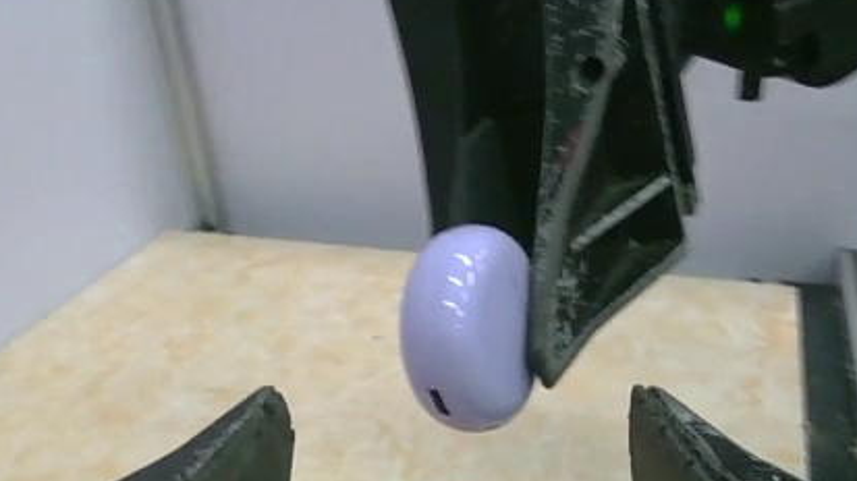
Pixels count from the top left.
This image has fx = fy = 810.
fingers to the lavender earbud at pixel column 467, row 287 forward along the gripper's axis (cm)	3.5
